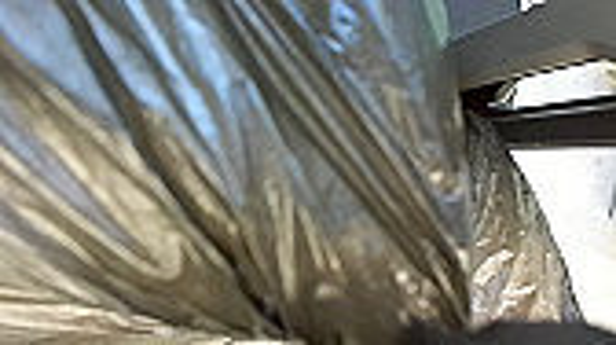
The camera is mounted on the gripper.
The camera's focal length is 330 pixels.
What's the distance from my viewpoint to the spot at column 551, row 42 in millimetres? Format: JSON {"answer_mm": 162}
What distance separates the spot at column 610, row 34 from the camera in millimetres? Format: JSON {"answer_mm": 142}
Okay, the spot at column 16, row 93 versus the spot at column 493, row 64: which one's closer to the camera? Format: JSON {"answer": "spot at column 16, row 93"}
